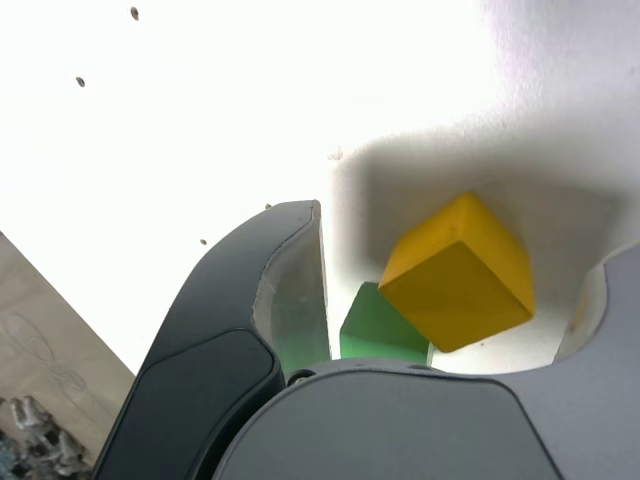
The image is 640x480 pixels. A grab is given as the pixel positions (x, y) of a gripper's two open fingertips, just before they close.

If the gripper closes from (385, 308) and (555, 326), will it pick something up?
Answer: No

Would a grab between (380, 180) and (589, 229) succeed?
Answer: No

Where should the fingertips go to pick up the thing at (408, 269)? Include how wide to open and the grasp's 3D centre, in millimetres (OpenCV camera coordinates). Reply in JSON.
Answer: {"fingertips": [[360, 217], [566, 299]], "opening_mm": 90, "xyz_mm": [60, 7, 165]}

